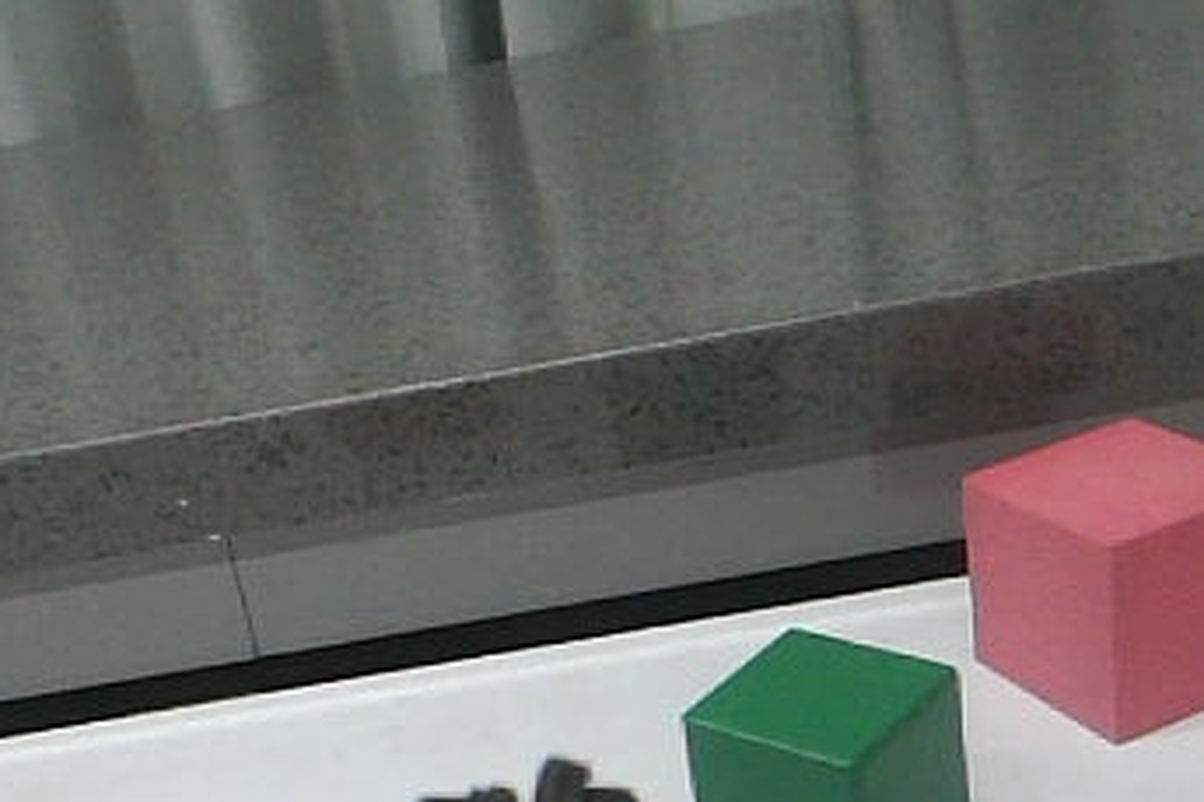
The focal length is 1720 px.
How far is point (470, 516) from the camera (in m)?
0.54
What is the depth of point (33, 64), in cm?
103.5
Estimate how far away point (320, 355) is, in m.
0.56
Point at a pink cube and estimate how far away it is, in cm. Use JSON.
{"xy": [1128, 548], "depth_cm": 43.6}
